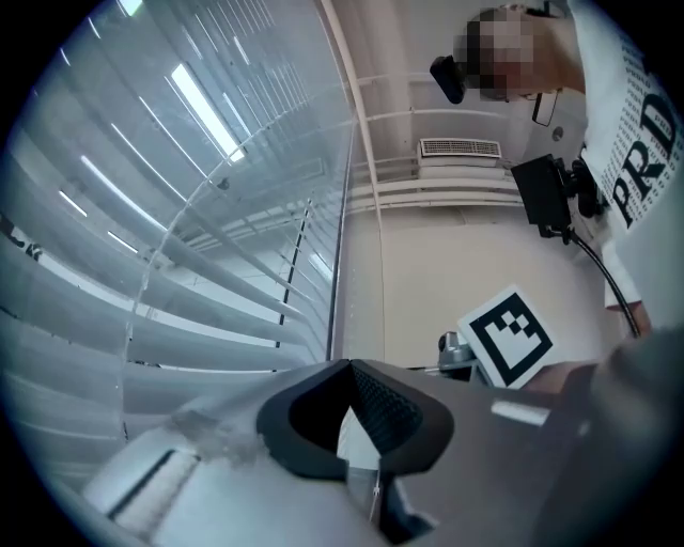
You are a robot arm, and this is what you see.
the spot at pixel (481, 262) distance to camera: 175.3 cm
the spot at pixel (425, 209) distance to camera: 229.7 cm
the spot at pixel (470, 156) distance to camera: 138.0 cm
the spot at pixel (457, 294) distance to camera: 168.3 cm
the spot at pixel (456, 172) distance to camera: 155.1 cm
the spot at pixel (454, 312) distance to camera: 161.1 cm
